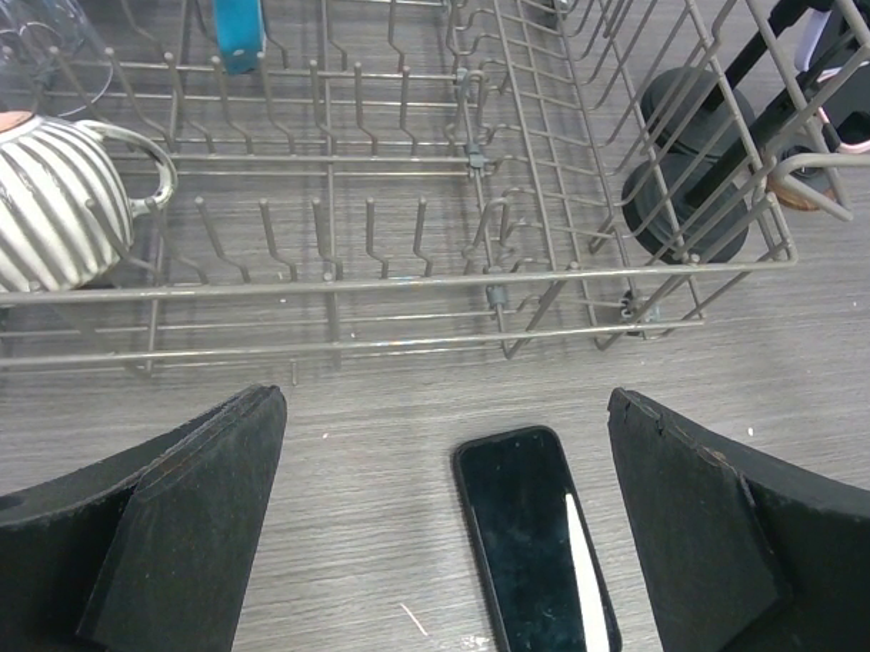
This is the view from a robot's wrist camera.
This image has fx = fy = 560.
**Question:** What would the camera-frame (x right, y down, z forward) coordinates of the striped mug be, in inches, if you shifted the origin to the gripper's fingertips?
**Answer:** (-7.4, -3.0, 4.7)

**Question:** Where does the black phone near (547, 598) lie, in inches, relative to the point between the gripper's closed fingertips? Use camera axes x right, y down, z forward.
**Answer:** (2.3, 5.8, 7.6)

